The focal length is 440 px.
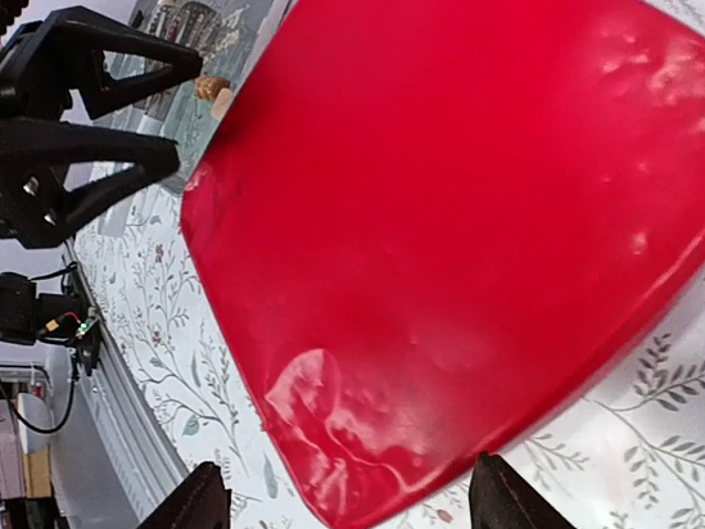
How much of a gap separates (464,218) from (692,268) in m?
0.058

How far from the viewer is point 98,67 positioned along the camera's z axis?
18.8 centimetres

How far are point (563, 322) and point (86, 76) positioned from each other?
9.50 inches

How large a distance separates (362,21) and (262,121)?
0.060 m

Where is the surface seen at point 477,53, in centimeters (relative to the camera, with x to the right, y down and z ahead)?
(3.5, -5.9, 11.1)

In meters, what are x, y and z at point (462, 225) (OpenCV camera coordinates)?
(0.028, -0.010, 0.110)

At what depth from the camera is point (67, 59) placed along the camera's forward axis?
177 mm

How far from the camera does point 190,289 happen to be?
325 mm

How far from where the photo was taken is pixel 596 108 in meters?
0.088

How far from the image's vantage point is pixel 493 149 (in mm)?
106

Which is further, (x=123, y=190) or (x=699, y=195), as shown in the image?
(x=123, y=190)

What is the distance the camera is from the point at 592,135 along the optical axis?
0.291 feet

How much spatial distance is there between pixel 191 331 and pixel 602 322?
0.972 ft

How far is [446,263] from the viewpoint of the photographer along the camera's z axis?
0.112 metres

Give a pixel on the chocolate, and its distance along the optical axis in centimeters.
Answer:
(209, 87), 30.7 centimeters

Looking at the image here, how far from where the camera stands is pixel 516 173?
10.1 centimetres

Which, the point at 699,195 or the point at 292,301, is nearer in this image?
the point at 699,195

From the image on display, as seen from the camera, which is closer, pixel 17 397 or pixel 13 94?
pixel 13 94
